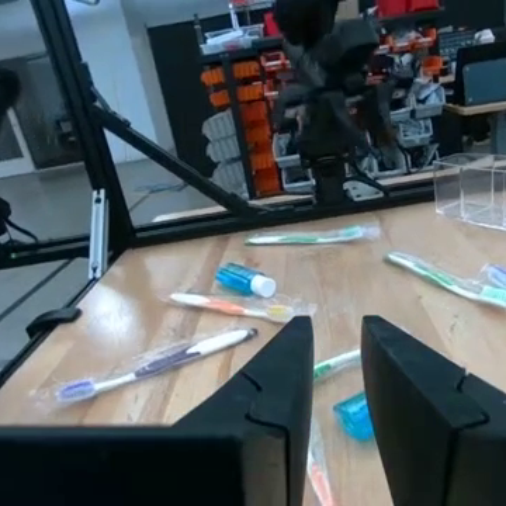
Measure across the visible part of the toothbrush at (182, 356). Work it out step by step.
Actual size ≈ 18.5 cm
Opposite edges: (57, 398), (257, 332)
Size in pixels = √((257 − 57)² + (398 − 332)²) = 211 px
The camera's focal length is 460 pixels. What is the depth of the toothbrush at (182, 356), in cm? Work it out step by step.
Distance = focal length × actual size / size in pixels = 460 × 18.5 / 211 = 40.3 cm
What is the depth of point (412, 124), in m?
2.22
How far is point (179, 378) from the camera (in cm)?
39.9
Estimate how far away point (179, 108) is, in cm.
433.3
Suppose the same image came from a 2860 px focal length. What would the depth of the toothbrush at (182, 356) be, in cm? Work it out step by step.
Distance = focal length × actual size / size in pixels = 2860 × 18.5 / 211 = 250.8 cm
